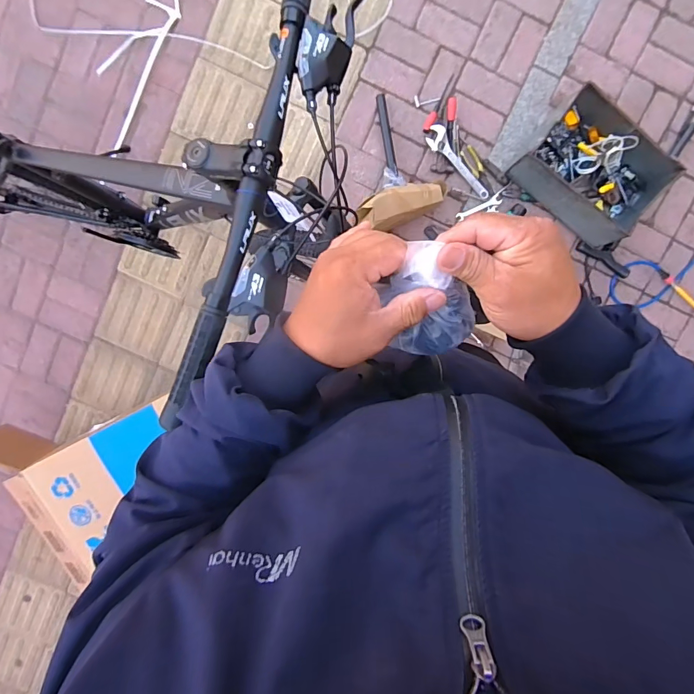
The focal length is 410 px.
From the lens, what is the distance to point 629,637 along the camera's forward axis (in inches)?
7.56

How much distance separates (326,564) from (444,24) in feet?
5.12

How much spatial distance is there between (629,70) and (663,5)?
18.9 centimetres

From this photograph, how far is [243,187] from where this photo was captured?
448 mm

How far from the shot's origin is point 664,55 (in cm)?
126.4

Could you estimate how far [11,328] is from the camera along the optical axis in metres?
1.41

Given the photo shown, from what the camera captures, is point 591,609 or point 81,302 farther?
point 81,302

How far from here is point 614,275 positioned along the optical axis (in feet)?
4.54

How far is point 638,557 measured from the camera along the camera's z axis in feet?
0.72

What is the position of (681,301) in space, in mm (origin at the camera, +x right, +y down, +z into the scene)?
(1151, -155, 1400)

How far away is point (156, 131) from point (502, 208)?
114.4 centimetres

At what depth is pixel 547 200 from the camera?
50.01 inches

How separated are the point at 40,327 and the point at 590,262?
190.3 cm

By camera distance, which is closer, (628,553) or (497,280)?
(628,553)

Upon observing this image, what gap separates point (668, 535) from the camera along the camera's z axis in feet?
0.75

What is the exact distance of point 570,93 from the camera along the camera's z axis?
4.246ft

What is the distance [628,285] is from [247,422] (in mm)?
1515

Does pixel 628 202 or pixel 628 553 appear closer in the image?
pixel 628 553

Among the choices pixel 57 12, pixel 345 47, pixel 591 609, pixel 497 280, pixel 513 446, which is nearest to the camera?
pixel 591 609

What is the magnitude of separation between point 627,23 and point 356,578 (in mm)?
1755

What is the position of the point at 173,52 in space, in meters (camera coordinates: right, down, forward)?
(-0.533, -0.903, 1.248)

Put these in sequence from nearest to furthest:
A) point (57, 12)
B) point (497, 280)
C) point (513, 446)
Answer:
point (513, 446), point (497, 280), point (57, 12)

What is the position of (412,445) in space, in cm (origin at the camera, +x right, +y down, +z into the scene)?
(4.1, 6.1, 25.3)
